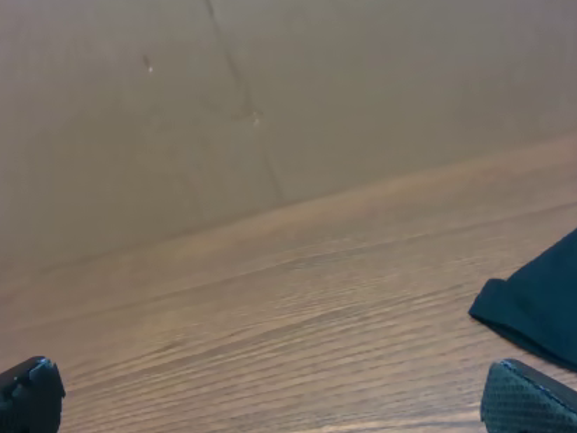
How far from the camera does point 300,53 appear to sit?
0.543 metres

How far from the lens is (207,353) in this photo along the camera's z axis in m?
0.412

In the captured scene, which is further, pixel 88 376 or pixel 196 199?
pixel 196 199

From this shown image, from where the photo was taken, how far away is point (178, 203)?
0.655 metres

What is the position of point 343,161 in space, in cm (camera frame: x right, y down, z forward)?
(7.3, -7.3, 61.1)

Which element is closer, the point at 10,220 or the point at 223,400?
the point at 223,400

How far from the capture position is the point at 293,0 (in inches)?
20.27

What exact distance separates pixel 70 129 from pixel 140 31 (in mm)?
172

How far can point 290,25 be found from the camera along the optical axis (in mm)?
529

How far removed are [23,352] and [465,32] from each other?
0.633 m

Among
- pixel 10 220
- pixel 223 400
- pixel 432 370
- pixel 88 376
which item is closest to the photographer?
pixel 432 370

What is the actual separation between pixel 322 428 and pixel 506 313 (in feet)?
0.508

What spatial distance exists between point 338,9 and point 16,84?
42.3 cm

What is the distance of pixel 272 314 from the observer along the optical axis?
17.13 inches

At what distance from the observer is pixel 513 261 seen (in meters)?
0.393

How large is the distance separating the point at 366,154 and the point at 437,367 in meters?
0.340

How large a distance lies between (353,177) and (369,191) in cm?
3.1

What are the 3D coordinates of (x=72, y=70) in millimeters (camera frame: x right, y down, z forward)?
(-276, -185, 565)

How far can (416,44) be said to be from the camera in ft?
1.747

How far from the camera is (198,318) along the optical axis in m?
0.468

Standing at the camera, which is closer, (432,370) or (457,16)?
(432,370)

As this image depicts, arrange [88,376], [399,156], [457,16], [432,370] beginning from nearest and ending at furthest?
[432,370] < [88,376] < [457,16] < [399,156]

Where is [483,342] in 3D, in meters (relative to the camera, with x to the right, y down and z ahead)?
(0.138, 0.089, 0.326)
